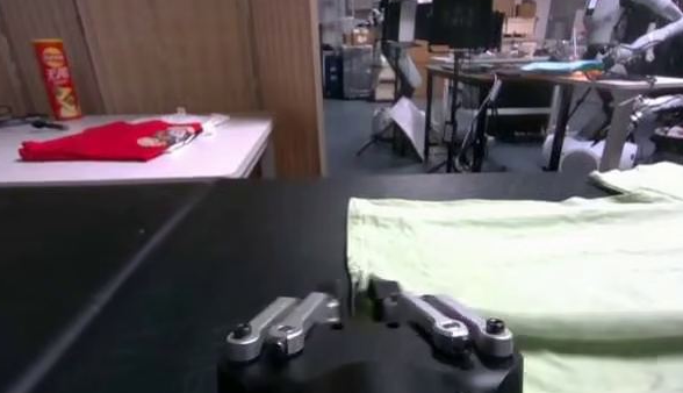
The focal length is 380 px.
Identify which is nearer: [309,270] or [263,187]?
[309,270]

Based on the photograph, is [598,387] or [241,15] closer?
[598,387]

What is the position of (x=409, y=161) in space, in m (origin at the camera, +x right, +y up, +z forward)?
(0.563, 0.293, 3.167)

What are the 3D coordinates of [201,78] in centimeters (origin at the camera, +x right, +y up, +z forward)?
(-46.0, 38.7, 125.0)

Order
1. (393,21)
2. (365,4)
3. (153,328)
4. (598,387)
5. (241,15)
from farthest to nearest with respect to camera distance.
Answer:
(365,4) → (393,21) → (241,15) → (153,328) → (598,387)

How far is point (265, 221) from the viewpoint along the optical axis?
428 millimetres

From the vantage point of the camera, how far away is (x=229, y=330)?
0.269 meters

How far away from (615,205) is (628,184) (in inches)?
3.89

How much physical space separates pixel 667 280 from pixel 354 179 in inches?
13.76

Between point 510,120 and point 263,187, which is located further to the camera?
point 510,120

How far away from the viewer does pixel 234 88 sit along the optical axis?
1.295 m

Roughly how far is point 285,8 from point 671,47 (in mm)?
2410

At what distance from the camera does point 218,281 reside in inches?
12.73

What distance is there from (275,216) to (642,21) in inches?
110.40

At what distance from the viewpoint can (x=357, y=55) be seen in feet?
19.000

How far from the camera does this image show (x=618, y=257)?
0.320 m

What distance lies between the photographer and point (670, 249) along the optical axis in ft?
1.100

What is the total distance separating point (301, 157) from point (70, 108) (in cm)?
64.4

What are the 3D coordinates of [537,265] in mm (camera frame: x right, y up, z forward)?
(161, -57, 312)

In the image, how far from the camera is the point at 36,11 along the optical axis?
1.235m

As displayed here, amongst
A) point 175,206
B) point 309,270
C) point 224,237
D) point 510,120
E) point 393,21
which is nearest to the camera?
point 309,270

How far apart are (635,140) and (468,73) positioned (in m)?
1.522

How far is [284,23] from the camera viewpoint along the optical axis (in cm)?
99.1
